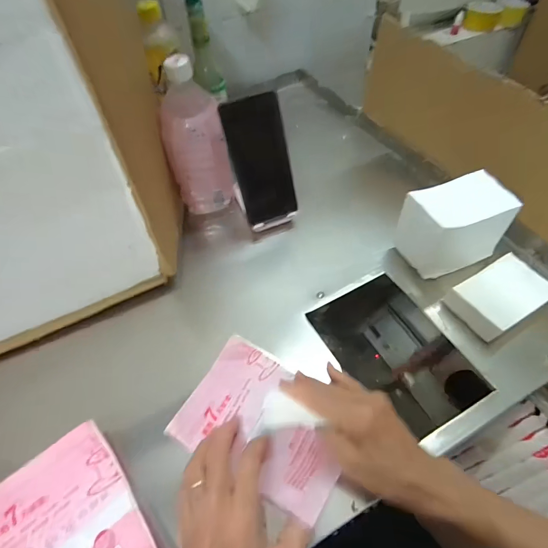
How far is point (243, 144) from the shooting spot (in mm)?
438

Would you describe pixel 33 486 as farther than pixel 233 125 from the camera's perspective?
No

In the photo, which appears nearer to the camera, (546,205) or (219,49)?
(546,205)

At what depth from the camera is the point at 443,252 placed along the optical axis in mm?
382

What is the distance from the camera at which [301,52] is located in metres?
0.707

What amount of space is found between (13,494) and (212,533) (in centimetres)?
18.3

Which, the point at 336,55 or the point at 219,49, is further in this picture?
the point at 336,55

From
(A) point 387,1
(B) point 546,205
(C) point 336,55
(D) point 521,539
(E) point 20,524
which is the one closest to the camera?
(D) point 521,539

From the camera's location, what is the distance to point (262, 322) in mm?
546

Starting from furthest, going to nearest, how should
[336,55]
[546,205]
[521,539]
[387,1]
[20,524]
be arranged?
[387,1]
[336,55]
[546,205]
[20,524]
[521,539]

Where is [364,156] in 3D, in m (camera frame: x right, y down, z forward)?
(0.158, -0.205, 0.600)

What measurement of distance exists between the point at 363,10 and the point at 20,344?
85.8 cm

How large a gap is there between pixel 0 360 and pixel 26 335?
51 millimetres

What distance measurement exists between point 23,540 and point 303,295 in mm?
408

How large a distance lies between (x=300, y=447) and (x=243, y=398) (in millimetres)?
73

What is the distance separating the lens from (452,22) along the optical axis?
3.048 ft

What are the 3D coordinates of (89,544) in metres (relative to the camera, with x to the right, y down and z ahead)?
(-0.150, 0.221, 0.280)

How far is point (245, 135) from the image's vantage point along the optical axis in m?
0.433

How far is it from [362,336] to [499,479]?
0.825ft

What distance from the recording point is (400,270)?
0.448m

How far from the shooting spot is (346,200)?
55.6 centimetres

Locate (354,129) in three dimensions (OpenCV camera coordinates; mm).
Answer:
(150, -268, 640)

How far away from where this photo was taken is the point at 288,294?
0.544 metres
